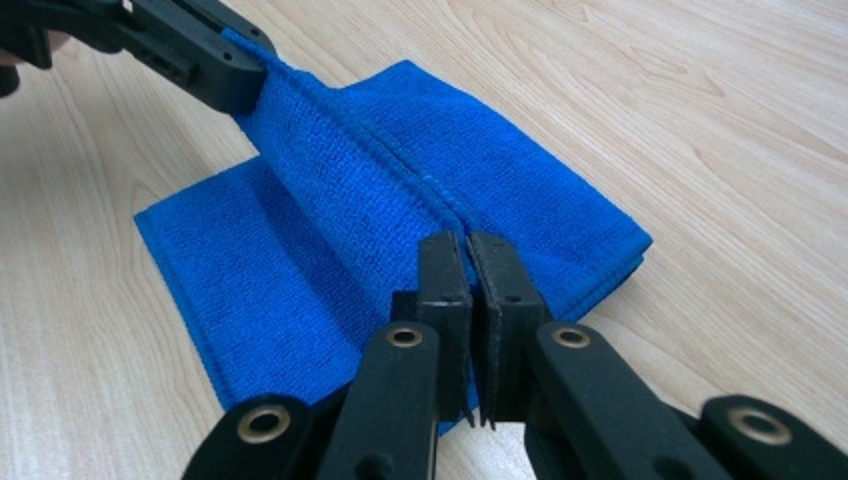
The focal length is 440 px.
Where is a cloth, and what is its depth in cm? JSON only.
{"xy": [301, 271], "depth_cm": 17.2}
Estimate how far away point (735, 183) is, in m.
0.203
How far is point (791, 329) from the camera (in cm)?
16.2
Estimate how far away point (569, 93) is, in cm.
24.4
